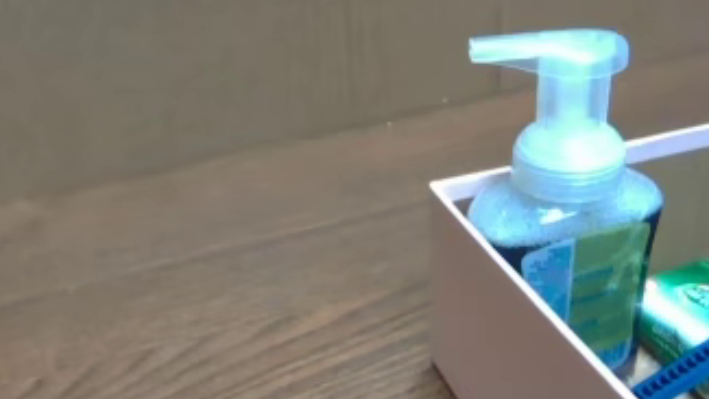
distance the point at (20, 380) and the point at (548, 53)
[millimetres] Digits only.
317

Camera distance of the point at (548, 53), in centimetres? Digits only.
27.3

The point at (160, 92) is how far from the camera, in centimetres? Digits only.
58.6

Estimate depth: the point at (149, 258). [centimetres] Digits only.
48.0

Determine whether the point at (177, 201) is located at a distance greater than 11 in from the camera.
yes

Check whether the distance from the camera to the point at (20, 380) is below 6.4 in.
no

